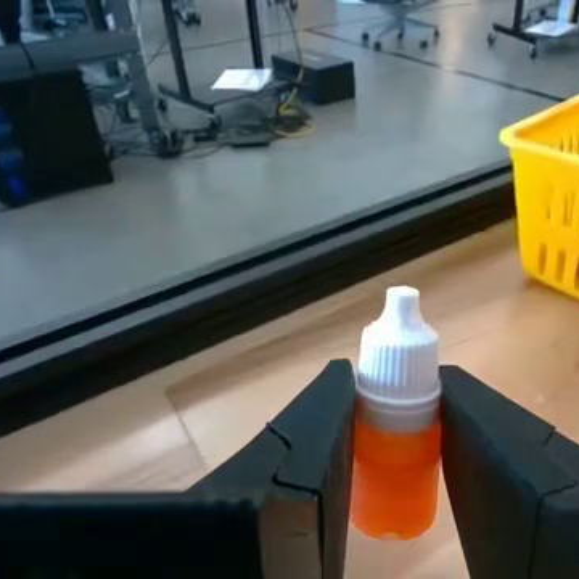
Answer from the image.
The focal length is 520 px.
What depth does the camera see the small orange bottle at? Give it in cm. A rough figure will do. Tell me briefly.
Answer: Looks like 10 cm.
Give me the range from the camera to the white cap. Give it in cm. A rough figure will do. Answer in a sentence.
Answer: I'd say 9 cm.
